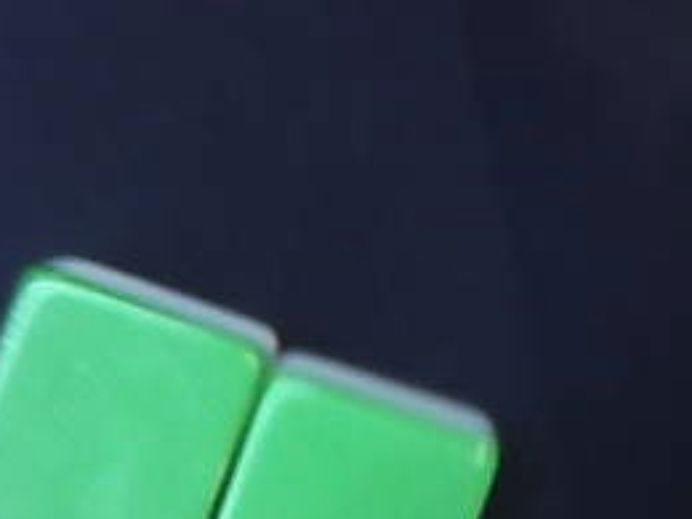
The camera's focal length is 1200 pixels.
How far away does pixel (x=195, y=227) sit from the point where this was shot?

about 0.181 m

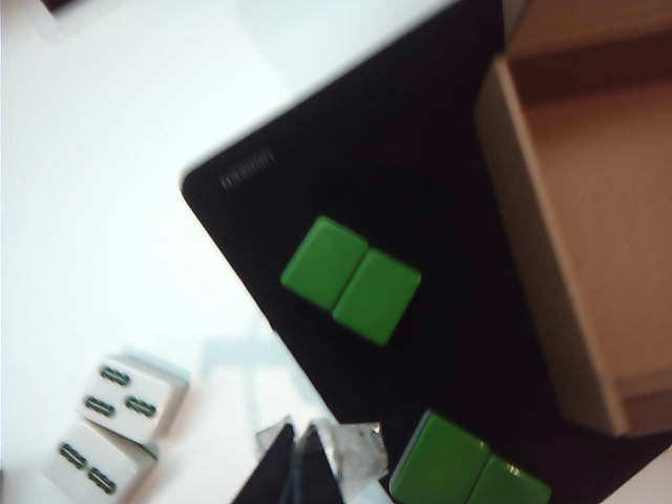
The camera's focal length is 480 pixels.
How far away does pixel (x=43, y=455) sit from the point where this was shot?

about 0.262 m

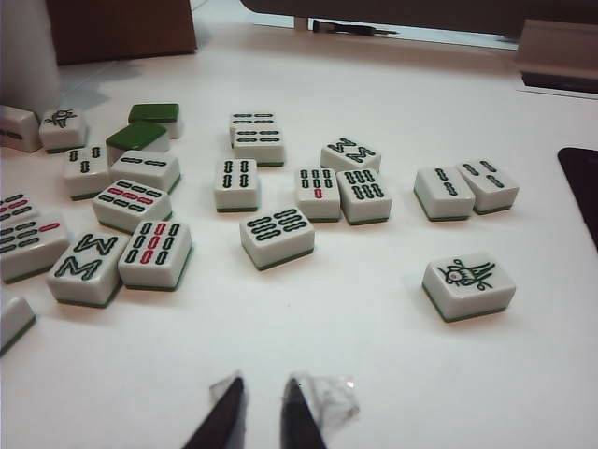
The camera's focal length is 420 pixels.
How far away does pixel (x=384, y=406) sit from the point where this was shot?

about 0.214 m

